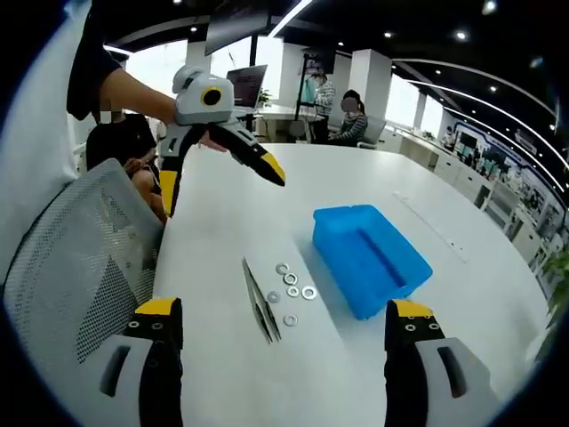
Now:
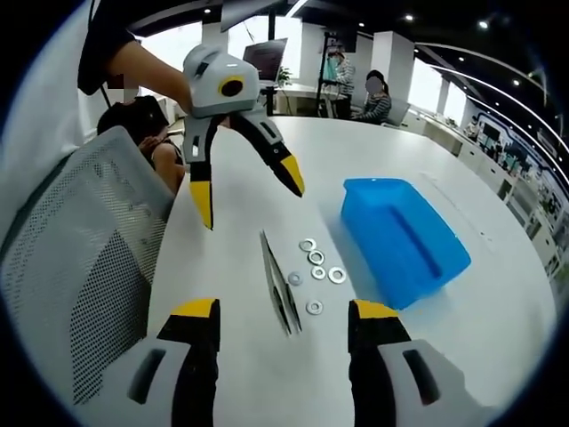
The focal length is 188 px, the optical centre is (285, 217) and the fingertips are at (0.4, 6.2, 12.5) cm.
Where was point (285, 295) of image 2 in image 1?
[265, 311]
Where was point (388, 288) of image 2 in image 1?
[354, 301]
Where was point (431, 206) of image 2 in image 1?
[395, 227]
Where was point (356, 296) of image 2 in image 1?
[327, 309]
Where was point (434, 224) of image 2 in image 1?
[397, 242]
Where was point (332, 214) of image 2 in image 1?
[304, 241]
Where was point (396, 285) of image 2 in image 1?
[362, 297]
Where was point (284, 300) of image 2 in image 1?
[264, 315]
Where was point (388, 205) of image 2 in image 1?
[355, 229]
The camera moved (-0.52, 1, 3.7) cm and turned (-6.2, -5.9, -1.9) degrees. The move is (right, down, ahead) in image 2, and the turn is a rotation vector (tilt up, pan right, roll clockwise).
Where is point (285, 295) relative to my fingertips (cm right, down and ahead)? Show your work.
Same point in image 1: (265, 311)
Lens distortion: small
Corrected for the turn = (265, 311) rotated by (6.2, 5.9, 1.9) degrees = (282, 286)
Parallax in y = 286 - 295 = -9 px, too small to triangulate
Depth ~ 16.9 cm
Right of the camera ~ 0.0 cm
Down from the camera ~ 7.5 cm
From the fingertips = (right, down, depth) - fingertips = (0.0, 7.5, 16.9) - (0.4, 6.2, 12.5) = (-0.4, 1.3, 4.4) cm
Would closing now pinch that exact spot? no
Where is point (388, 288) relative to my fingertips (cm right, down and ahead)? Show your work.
Same point in image 1: (354, 301)
Lens distortion: too large to triangulate
Depth ~ 16.0 cm
Right of the camera ~ 10.4 cm
Down from the camera ~ 7.2 cm
From the fingertips = (right, down, depth) - fingertips = (10.4, 7.2, 16.0) - (0.4, 6.2, 12.5) = (10.0, 1.0, 3.5) cm
Would closing now pinch that exact spot? no
